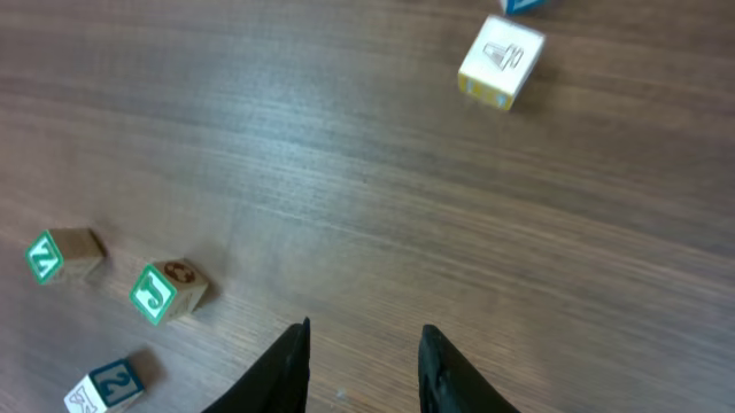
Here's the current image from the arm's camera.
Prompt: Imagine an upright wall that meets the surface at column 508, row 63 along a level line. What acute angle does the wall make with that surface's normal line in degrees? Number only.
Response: 4

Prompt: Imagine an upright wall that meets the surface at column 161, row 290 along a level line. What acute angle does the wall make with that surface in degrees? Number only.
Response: 86

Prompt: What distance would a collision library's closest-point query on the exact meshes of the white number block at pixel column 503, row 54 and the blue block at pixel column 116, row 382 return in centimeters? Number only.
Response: 29.8

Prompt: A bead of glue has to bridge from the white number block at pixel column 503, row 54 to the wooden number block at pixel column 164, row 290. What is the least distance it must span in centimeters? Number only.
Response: 20.2

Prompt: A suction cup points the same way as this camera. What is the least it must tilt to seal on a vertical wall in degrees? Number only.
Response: 74

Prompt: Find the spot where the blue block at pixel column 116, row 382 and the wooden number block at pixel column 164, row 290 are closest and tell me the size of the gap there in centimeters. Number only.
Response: 6.5

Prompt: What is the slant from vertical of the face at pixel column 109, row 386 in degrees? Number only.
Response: 11

